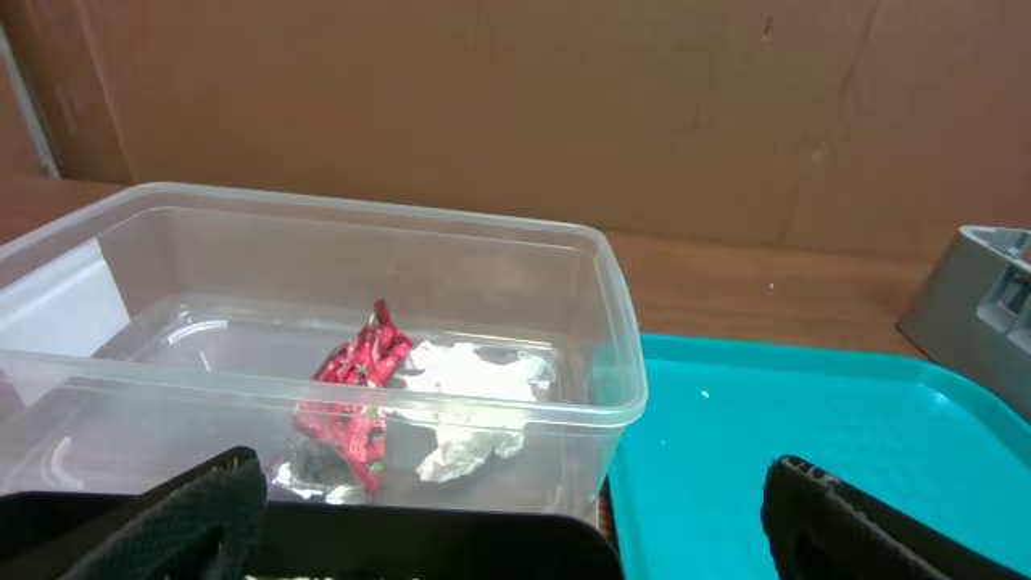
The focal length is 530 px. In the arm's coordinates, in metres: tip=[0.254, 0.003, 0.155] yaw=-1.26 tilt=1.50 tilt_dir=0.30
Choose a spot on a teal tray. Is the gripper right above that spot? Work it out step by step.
Teal tray: pixel (878, 416)
Spot straight below the gripper: below the image
Gap right in the image ≈ 0.281 m
Gap up in the image ≈ 0.213 m
Image right, in the arm's axes = (cos(yaw), sin(yaw)) = (cos(-1.26), sin(-1.26)) = (0.306, -0.952)
Image up, in the arm's axes = (-sin(yaw), cos(yaw)) = (0.952, 0.306)
Move = gap right × image right + gap up × image up = 0.281 × (0.306, -0.952) + 0.213 × (0.952, 0.306) = (0.289, -0.202) m
Target = tip + move = (0.254, 0.003) + (0.289, -0.202) = (0.543, -0.199) m
Length of the move = √(0.289² + (-0.202)²) = 0.353 m
Lined up (within 0.02 m)? 0.353 ≥ 0.02, so no
